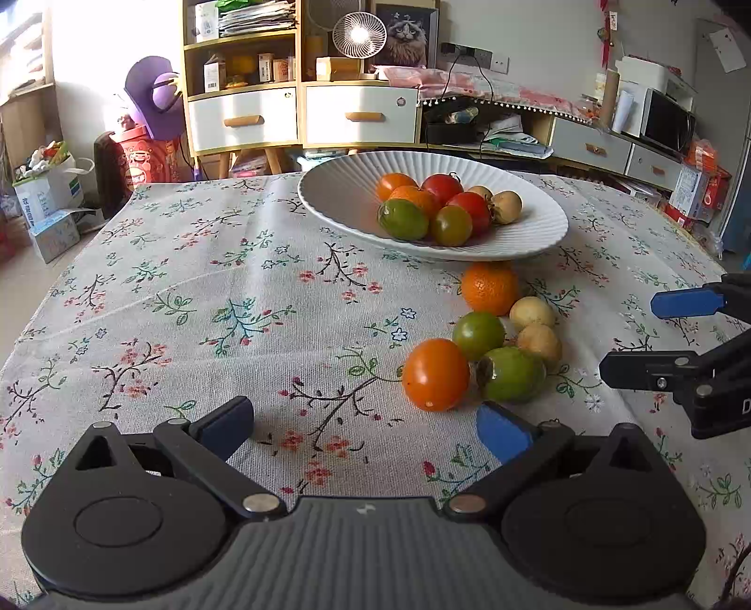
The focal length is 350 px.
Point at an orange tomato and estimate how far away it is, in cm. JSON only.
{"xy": [435, 374], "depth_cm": 14.5}
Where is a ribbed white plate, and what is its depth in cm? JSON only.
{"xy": [347, 197], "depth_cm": 27.2}
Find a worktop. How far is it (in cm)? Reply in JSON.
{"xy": [187, 291], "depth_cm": 21.3}
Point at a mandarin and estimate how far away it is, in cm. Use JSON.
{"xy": [489, 287], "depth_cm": 19.6}
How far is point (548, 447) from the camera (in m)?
0.08
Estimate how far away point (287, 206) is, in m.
0.30
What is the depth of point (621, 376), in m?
0.14
